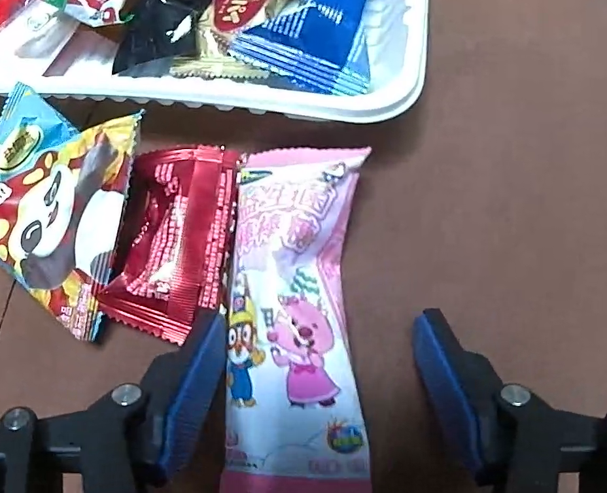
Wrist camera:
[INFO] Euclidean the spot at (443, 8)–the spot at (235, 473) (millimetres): 231
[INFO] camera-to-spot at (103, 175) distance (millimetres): 129
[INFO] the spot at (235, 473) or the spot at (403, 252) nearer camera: spot at (235, 473)
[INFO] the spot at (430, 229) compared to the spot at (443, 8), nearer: spot at (430, 229)
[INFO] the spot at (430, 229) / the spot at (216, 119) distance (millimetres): 99
